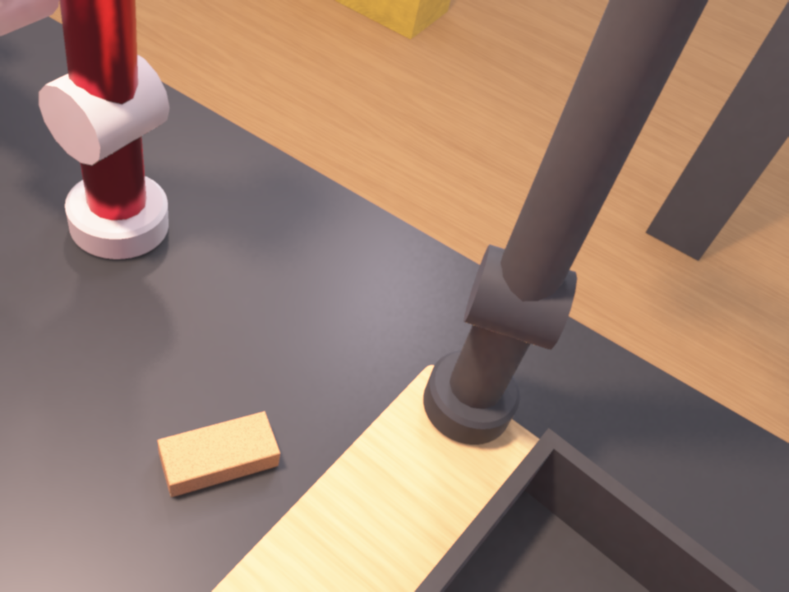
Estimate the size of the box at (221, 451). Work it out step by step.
Real span ≈ 8.6 cm
Edges: (163, 468), (274, 437)
Span in pixels = √((274 - 163)² + (468 - 437)²) = 115 px
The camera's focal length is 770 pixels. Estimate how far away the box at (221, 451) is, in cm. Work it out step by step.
Depth = focal length × real span / span in pixels = 770 × 8.6 / 115 = 57.6 cm
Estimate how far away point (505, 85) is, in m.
2.633
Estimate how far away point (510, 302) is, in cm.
54.4
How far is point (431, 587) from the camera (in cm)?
50.4
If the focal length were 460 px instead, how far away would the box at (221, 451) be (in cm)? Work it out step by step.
Depth = focal length × real span / span in pixels = 460 × 8.6 / 115 = 34.4 cm
